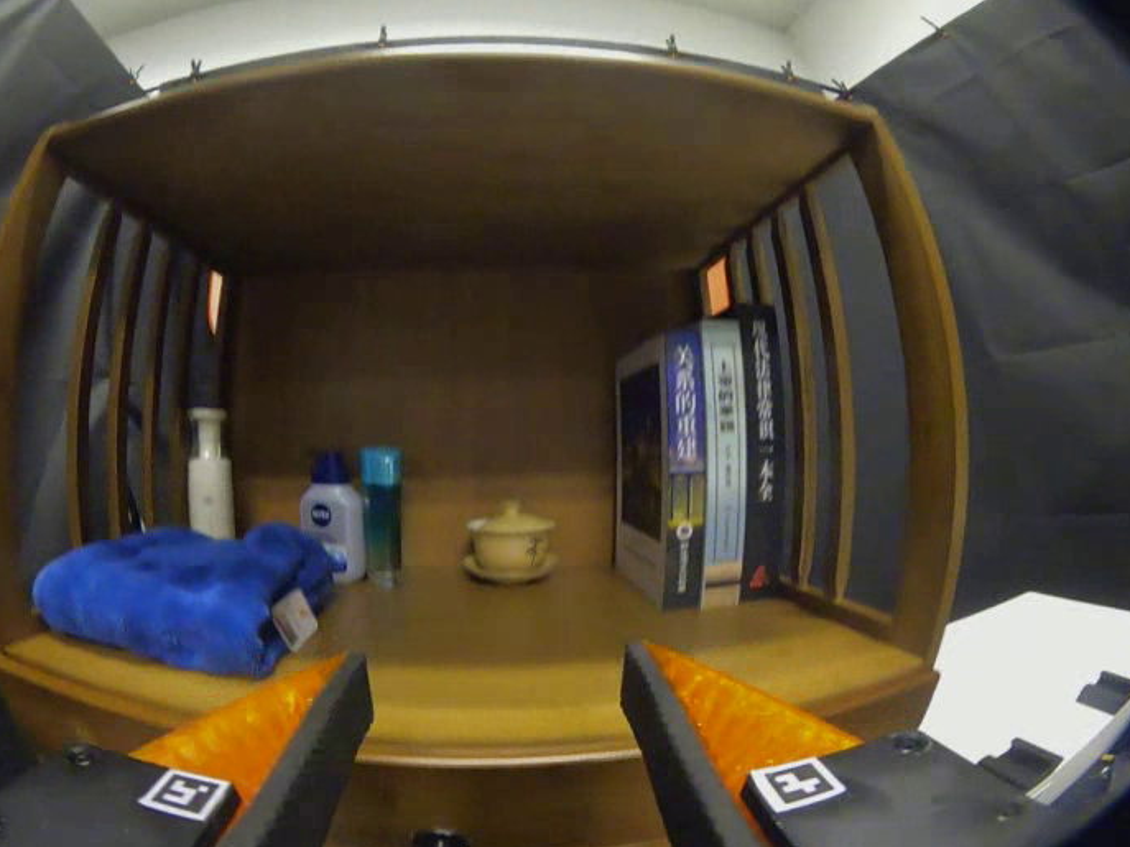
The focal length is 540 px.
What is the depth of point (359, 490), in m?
0.53
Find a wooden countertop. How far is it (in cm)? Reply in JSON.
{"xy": [500, 668], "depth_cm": 29.5}
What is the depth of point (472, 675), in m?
0.28
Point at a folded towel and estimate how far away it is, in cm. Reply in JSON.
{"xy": [180, 594], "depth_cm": 25.5}
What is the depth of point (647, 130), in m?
0.29
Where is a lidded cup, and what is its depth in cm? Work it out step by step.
Location: (510, 540)
Endpoints: (467, 542), (551, 542)
Apparent size = 551 - 467 = 84 px
Physical size ~ 7.7 cm
Distance = focal length * physical size / apparent size = 540 * 7.7 / 84 = 49.5 cm
